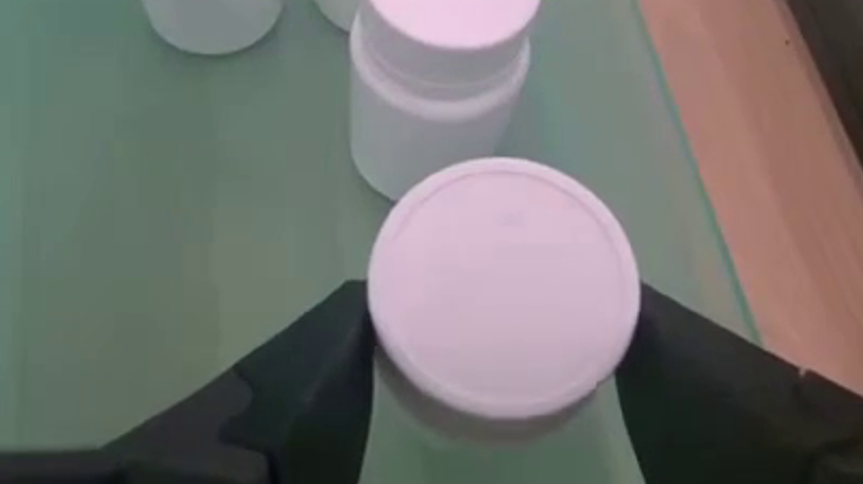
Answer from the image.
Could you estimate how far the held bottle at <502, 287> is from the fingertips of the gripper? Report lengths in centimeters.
~1.8 cm.
